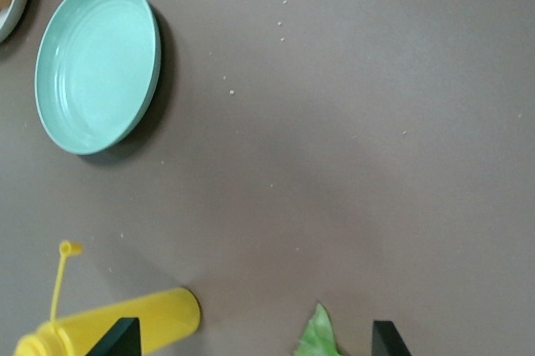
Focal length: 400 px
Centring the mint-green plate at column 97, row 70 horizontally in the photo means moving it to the right.
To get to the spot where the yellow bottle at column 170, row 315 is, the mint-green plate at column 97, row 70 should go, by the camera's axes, 12.0 cm right, 25.2 cm down and 11.2 cm back.
